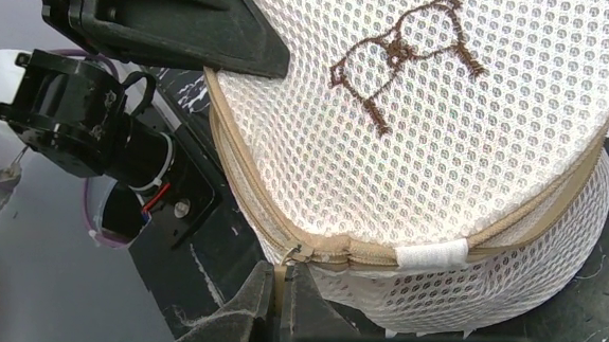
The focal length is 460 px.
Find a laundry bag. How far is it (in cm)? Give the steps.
Pixel: (414, 158)
Edge pixels: (217, 146), (602, 146)
Span in pixels = 602 - 217 = 385 px
Physical span: about 13.6 cm
Distance = focal length * physical span / span in pixels = 460 * 13.6 / 385 = 16.2 cm
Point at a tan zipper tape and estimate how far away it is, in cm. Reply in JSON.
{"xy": [336, 248], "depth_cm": 14.7}
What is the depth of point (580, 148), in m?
0.139
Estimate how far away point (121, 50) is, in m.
0.202
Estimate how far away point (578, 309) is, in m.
0.235
